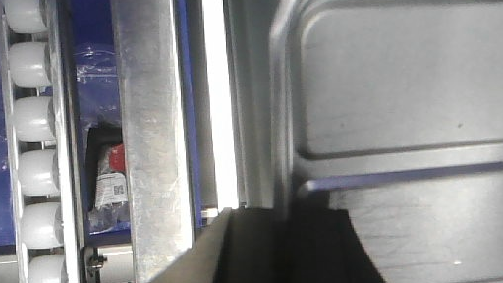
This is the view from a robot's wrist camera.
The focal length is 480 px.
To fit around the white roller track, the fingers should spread 0.026 m.
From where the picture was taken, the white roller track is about 0.327 m away.
